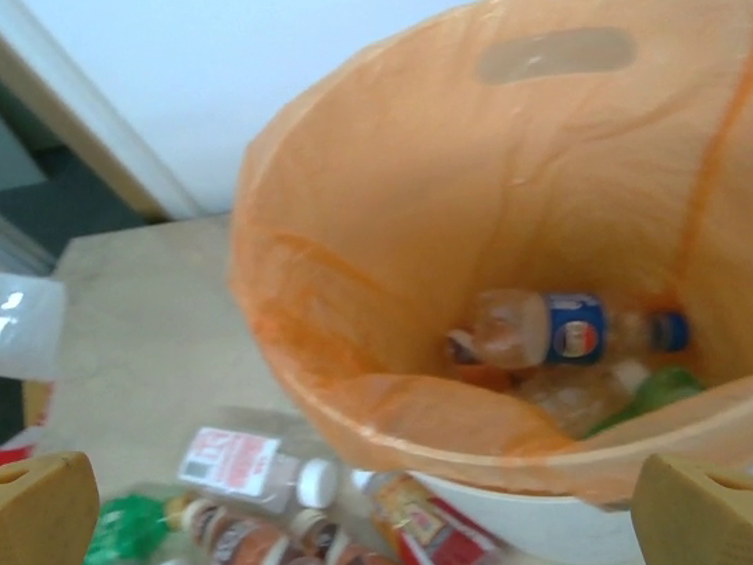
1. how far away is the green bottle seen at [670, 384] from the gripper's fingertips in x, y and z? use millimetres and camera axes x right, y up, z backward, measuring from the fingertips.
[199, -31, -252]
